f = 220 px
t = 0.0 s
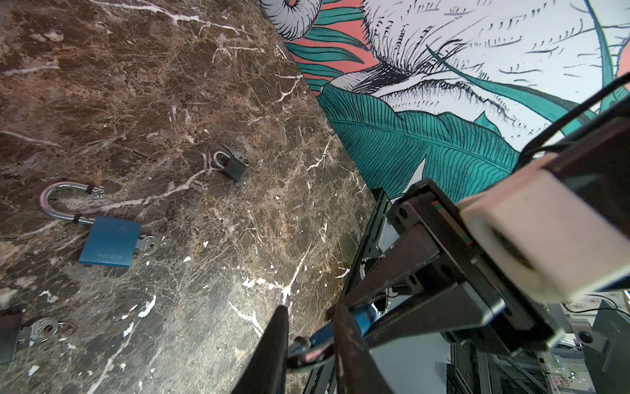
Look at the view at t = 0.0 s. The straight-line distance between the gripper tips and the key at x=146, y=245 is 9 inches.
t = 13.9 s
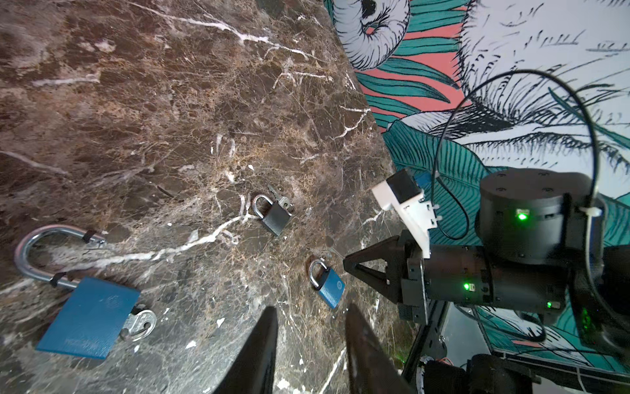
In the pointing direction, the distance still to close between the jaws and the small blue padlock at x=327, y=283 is 6 inches.
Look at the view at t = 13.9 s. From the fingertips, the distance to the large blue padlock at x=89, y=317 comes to 7 inches.
